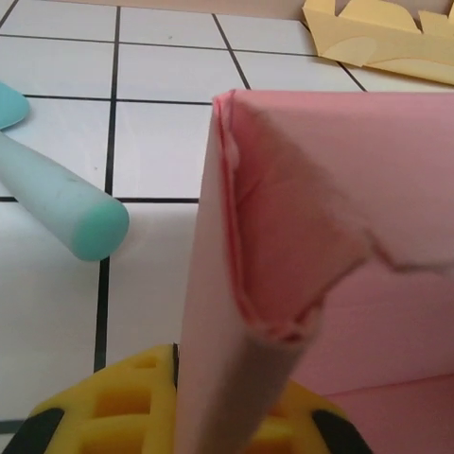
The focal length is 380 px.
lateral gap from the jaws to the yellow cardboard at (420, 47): 24.3 centimeters right
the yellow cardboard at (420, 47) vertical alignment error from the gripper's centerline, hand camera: 7.0 centimeters up
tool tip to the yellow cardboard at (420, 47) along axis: 35.8 centimeters
